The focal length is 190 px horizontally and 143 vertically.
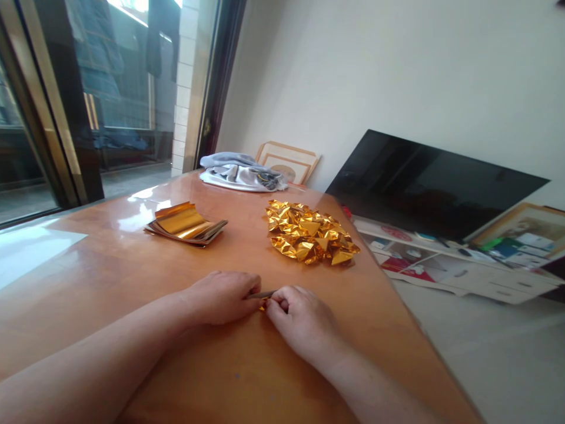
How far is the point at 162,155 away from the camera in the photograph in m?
1.726

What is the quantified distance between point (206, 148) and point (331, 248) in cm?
126.4

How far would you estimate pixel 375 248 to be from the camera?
1.611m

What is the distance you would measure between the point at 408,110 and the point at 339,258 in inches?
53.65

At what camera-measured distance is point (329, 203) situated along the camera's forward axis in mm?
1131

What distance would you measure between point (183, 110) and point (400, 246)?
94.06 inches

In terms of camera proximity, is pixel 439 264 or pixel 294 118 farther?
pixel 439 264

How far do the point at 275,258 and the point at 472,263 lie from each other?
86.15 inches

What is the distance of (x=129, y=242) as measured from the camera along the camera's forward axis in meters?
0.354

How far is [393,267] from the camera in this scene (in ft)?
5.985

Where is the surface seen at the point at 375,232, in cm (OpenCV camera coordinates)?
(70.8, 21.5, 153.4)

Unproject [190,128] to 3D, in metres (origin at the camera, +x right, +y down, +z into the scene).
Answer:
(-0.619, -0.732, 1.219)

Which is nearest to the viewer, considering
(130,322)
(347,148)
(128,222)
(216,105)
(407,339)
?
(130,322)

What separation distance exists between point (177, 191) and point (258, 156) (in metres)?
0.805

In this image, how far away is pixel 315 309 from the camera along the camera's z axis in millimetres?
262

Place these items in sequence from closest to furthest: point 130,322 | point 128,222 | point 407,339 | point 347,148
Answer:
point 130,322, point 407,339, point 128,222, point 347,148

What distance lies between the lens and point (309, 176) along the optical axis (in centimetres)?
159.8

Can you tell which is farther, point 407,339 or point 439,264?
point 439,264

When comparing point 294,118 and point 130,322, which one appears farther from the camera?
point 294,118

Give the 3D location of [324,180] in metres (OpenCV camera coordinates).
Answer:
(0.316, -0.323, 1.522)

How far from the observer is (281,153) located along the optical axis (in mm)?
1566

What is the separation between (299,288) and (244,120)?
1597 millimetres

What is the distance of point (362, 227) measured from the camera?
154.2 centimetres
